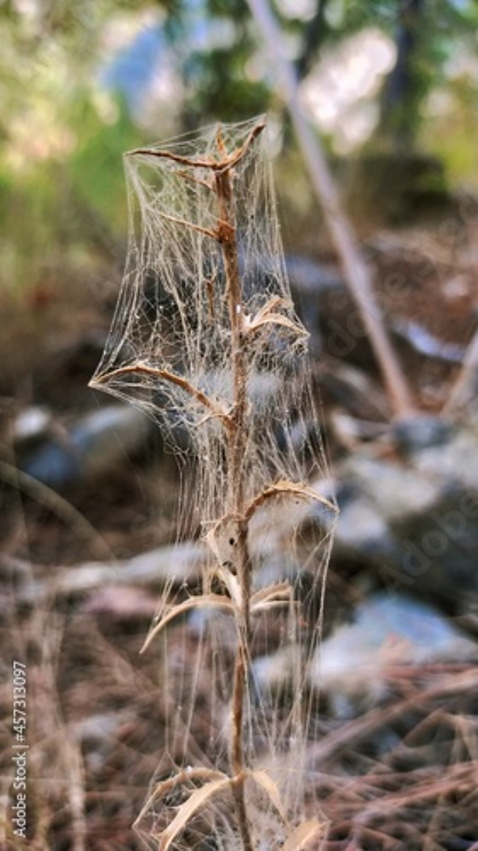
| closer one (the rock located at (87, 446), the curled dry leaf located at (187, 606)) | the curled dry leaf |
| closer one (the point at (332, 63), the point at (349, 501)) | the point at (349, 501) |
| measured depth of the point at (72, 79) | 840 millimetres |
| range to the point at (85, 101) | 850 millimetres |
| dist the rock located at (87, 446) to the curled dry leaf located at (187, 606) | 410 millimetres |
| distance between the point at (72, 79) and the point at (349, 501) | 420 millimetres |
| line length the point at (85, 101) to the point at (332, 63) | 201 millimetres |
